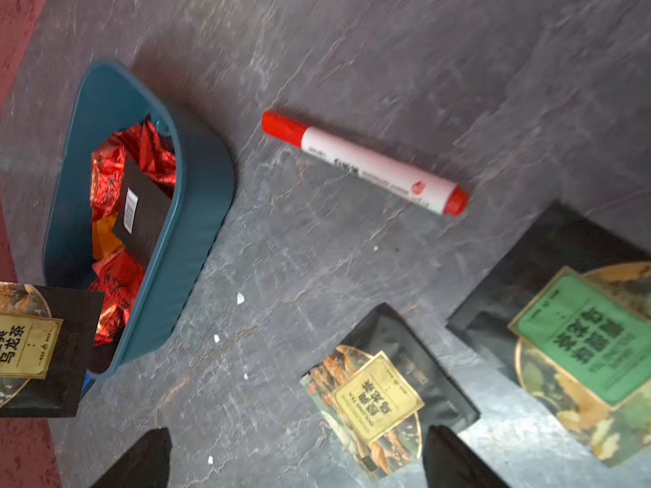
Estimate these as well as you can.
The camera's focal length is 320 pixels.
<question>Going by the picture, should the tan-labelled tea bag at column 1, row 346 be shifted right or left to make it more off-centre?
Options: left | right</question>
<answer>left</answer>
<question>To centre the tan-labelled tea bag at column 1, row 346 in the shot, which way should the camera pan, right or left?
Options: left | right</question>
<answer>left</answer>
